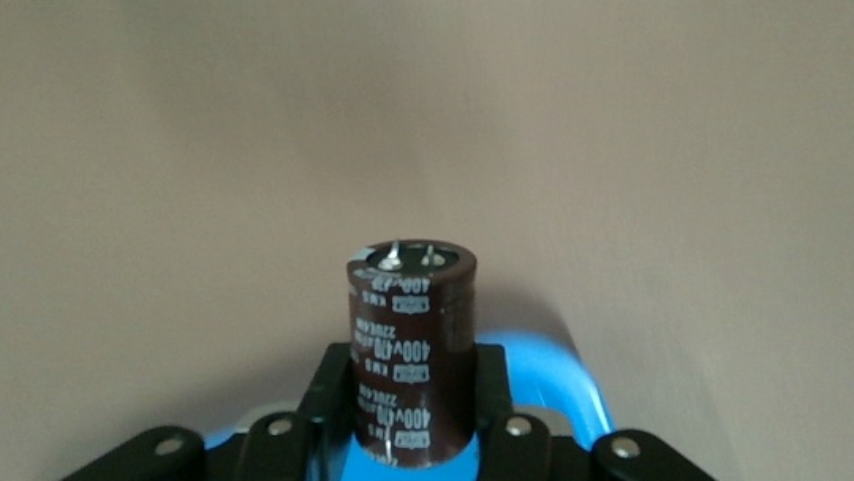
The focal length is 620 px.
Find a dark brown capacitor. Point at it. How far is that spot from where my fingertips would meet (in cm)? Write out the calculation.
Where the fingertips would meet: at (414, 401), depth: about 16.4 cm
Dark brown capacitor: at (410, 353), depth: about 13.2 cm
Ahead = object depth - fingertip depth = 13.2 - 16.4 = -3.2 cm
Right of the fingertips: about 0.1 cm
Down from the fingertips: about -2.3 cm
Distance = sqrt(ahead^2 + right^2 + down^2) = sqrt((-3.2)^2 + 0.1^2 + (-2.3)^2) = 3.9 cm
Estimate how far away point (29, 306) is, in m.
0.282
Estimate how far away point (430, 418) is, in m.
0.135
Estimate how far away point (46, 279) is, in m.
0.280
